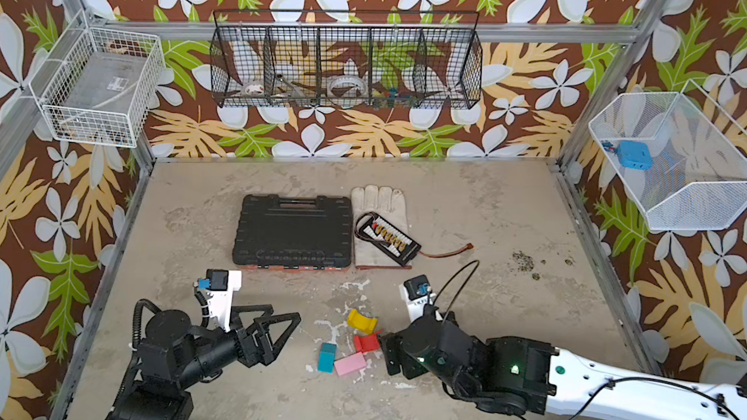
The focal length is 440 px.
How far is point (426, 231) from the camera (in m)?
1.070
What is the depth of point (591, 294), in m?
0.976
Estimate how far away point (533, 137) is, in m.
1.216
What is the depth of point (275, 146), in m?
1.236
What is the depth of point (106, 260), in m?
1.065
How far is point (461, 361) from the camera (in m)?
0.531
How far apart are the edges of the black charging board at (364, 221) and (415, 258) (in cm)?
14.7
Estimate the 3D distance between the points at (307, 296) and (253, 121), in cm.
49.6
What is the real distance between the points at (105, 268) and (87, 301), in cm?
10.4
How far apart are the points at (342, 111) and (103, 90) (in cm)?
55.1
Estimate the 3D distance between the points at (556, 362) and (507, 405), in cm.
7.6
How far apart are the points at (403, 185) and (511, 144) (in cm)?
34.2
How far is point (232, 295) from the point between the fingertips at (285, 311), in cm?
10.4
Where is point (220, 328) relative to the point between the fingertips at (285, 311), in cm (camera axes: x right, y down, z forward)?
-9.0, 1.0, -6.3
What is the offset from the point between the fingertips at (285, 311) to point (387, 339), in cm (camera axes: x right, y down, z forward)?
16.1, 2.7, -5.9
